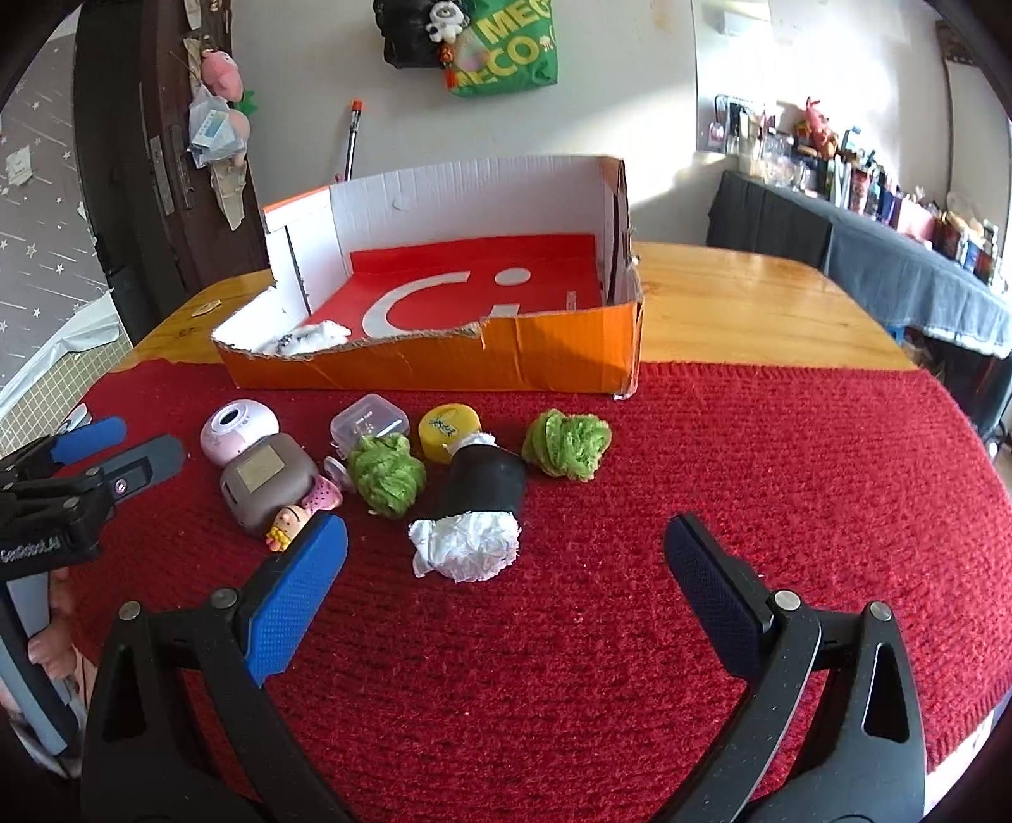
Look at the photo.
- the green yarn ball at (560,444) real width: 4 cm
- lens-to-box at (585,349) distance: 19 cm
